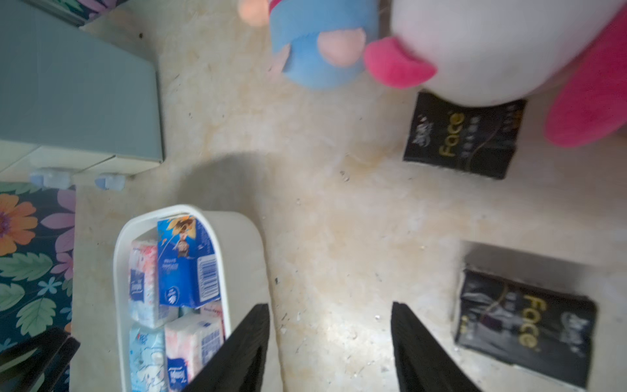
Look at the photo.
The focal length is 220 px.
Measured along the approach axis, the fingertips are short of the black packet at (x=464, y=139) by 8 cm.
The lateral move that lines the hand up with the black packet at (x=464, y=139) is 9 cm right.
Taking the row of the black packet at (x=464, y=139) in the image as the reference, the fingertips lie below it.
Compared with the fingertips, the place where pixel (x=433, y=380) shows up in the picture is lower.
